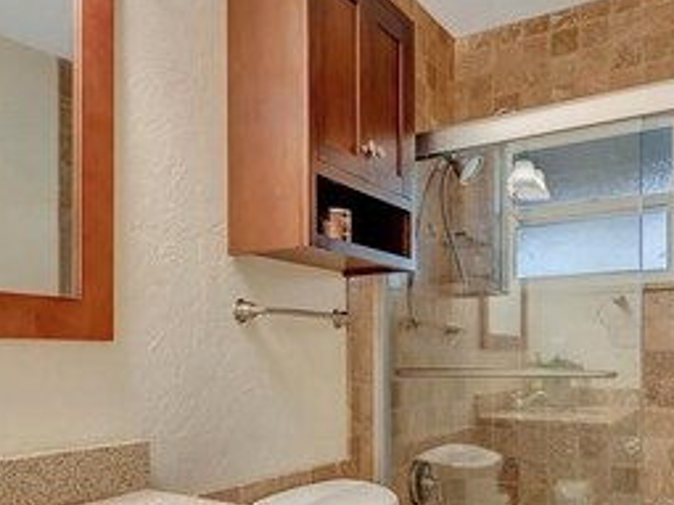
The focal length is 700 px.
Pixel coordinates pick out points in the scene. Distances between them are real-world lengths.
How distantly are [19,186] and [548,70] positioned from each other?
87.1 inches

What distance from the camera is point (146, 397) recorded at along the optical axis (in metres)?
1.41

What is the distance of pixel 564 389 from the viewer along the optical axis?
232 centimetres

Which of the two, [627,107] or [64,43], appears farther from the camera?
[627,107]

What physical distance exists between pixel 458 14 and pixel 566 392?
150 centimetres

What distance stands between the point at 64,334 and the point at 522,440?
1674 millimetres

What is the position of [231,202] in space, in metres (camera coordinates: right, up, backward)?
(-0.26, 0.11, -1.68)

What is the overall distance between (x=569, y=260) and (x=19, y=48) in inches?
69.5

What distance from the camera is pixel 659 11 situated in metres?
2.72

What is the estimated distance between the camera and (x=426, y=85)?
2809 mm

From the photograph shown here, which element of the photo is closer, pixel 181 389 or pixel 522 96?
pixel 181 389

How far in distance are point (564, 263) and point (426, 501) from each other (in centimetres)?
91

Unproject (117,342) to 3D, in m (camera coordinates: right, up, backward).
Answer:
(-0.45, -0.19, -1.36)

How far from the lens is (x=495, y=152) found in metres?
2.35

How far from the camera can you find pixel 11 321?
1159mm

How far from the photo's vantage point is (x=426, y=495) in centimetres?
232

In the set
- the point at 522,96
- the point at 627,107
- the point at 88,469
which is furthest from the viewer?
the point at 522,96

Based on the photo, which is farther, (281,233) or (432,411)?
(432,411)

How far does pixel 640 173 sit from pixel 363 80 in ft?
3.18

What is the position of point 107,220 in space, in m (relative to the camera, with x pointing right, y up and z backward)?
(-0.46, 0.06, -1.36)

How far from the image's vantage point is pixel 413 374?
2.38 metres

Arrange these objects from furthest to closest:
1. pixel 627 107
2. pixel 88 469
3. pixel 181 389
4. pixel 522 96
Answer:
pixel 522 96 → pixel 627 107 → pixel 181 389 → pixel 88 469

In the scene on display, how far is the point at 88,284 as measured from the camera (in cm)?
130
